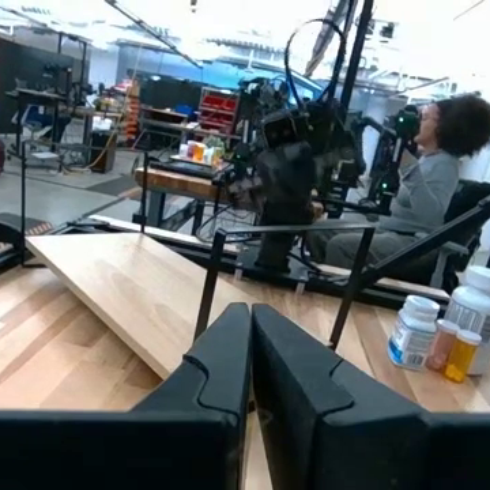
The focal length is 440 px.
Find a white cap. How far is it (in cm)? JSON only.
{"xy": [483, 278], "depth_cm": 54.0}
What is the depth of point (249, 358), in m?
0.079
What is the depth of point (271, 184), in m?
0.631
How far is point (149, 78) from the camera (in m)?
4.951
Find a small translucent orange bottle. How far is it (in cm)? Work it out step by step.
Position in the image: (468, 339)
Edge pixels: (451, 380), (471, 332)
Span in the image = √((471 − 451)² + (380 − 332)²) = 52 px
Actual span ≈ 6.6 cm
Distance = focal length × actual span / span in the image = 440 × 6.6 / 52 = 55.8 cm
